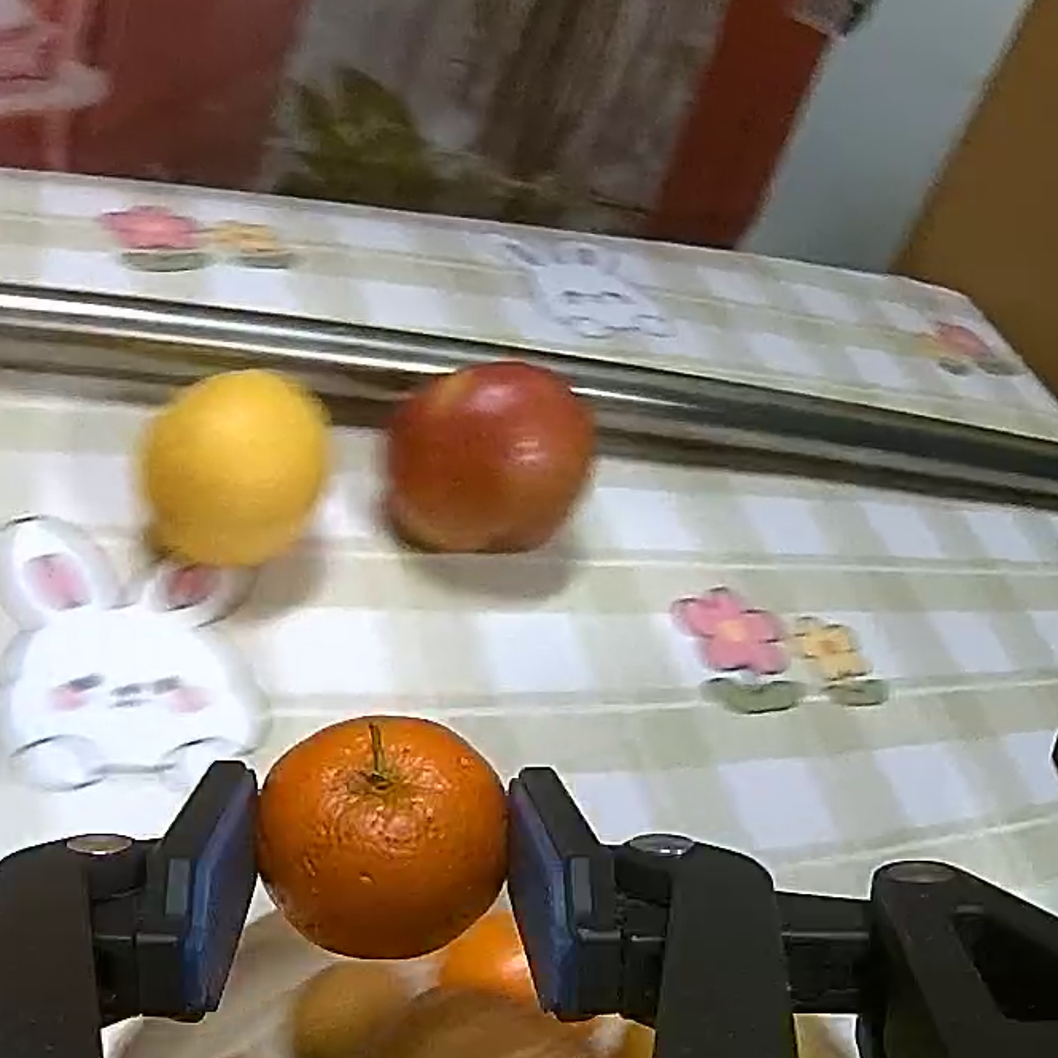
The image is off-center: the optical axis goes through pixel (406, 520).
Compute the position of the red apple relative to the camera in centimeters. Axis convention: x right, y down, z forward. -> [3.5, -1.9, 35.9]
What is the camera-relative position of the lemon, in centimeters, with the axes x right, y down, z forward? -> [-3.9, -1.5, 32.5]
